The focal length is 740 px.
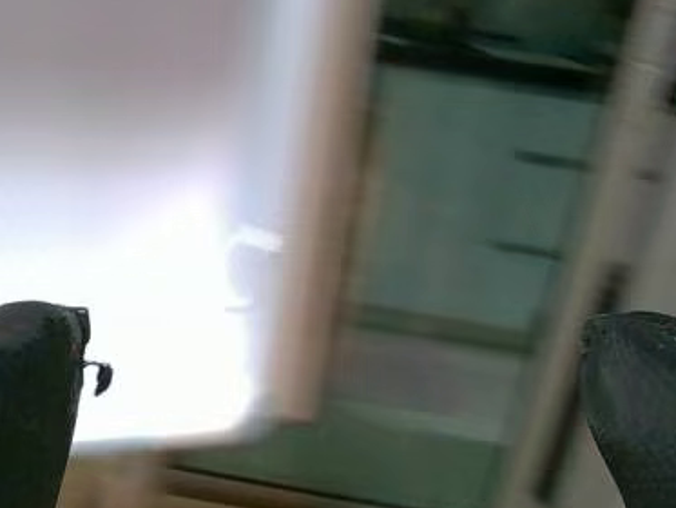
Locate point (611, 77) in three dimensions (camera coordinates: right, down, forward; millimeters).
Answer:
(398, -258, 1104)

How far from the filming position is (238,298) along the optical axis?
0.296 meters

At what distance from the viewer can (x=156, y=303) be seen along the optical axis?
293 millimetres

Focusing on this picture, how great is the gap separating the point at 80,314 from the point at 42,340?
14 mm

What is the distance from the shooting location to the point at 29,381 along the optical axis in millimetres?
74

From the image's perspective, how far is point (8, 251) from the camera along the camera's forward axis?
0.903ft

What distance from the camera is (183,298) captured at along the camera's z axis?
294mm

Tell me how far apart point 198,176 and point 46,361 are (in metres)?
0.207

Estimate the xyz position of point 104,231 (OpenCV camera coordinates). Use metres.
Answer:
(-0.092, -0.009, 0.283)

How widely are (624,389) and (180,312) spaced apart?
0.231m

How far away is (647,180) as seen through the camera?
3.305 ft

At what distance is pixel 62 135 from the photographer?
26.5cm

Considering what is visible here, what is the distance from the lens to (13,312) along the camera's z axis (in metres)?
0.082

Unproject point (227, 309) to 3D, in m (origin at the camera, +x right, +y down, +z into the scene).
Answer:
(-0.045, 0.022, 0.296)

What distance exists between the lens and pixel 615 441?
0.290 feet
